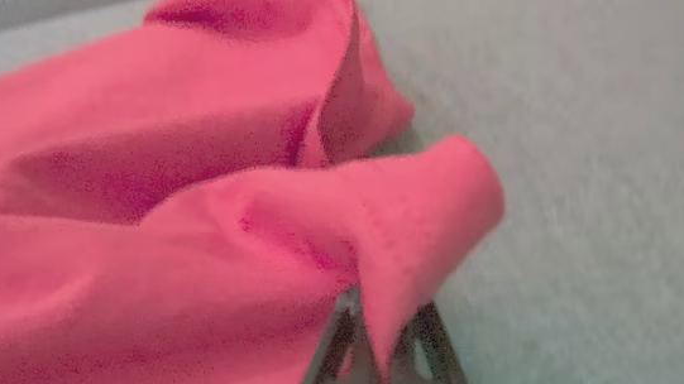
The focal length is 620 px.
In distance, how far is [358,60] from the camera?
6.82 inches

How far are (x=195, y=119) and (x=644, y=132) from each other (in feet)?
0.466

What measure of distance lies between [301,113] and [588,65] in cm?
13.0

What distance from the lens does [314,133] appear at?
15.7cm

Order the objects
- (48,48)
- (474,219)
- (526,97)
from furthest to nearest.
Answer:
1. (48,48)
2. (526,97)
3. (474,219)

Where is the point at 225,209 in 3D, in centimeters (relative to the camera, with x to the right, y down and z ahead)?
(-2.2, 0.3, 11.8)

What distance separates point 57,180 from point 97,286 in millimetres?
36

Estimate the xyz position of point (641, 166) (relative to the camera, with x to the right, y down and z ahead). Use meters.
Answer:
(0.092, -0.008, 0.188)

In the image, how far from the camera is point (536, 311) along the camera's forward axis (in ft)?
0.492

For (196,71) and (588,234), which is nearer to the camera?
(588,234)

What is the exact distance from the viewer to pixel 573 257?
16.2 cm

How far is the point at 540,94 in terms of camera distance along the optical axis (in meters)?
0.222

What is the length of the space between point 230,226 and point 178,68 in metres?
0.097

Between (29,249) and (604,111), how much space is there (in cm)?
17.9

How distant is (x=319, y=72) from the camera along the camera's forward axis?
18.9cm

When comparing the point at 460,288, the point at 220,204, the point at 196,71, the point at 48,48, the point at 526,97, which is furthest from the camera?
the point at 48,48

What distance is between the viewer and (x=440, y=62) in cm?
24.2

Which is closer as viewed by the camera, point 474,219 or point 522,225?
point 474,219

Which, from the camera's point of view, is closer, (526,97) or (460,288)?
(460,288)

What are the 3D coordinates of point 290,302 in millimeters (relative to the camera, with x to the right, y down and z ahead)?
(-9, 19, 108)

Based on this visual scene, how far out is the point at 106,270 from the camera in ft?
0.352

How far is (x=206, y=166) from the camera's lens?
151mm

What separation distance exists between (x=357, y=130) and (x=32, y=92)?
0.095m
